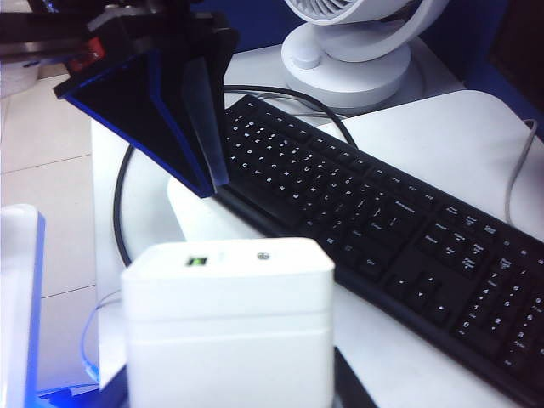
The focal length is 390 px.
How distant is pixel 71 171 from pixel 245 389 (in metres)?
1.781

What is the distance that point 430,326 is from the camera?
330 millimetres

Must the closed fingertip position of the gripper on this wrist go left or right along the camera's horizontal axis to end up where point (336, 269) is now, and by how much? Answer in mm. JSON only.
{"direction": "right", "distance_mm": 66}

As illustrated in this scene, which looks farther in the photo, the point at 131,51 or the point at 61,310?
the point at 61,310

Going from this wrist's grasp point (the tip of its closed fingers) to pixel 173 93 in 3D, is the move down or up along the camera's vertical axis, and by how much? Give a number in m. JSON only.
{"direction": "up", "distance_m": 0.087}

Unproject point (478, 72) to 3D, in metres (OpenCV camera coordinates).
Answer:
(0.287, -0.185, 0.551)

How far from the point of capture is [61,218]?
1513mm

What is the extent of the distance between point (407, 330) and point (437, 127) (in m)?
0.278

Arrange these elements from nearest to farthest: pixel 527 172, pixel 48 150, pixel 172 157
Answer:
pixel 172 157
pixel 527 172
pixel 48 150

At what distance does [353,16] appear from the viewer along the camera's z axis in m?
0.483

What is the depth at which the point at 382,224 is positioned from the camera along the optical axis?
38.9 cm

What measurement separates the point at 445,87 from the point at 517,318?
38.3 centimetres

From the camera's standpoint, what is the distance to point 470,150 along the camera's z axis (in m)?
0.481

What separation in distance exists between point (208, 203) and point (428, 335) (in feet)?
0.875

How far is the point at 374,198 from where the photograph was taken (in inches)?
16.09

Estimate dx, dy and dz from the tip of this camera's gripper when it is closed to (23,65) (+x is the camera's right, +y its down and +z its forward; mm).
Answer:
(-80, -85, 40)

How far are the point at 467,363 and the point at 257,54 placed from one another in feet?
1.798

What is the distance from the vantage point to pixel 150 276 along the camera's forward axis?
0.078 meters

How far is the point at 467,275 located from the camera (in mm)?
350

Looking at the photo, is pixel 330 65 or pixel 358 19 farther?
pixel 330 65

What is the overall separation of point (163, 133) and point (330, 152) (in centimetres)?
28.4

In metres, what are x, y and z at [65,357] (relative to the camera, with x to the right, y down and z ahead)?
(-0.668, 0.488, 1.224)

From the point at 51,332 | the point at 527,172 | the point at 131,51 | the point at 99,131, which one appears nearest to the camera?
the point at 131,51

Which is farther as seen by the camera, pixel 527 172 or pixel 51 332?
pixel 51 332

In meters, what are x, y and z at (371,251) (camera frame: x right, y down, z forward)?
(0.091, 0.047, 0.373)

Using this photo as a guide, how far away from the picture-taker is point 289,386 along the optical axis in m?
0.084

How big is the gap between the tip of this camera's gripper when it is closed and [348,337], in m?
0.286
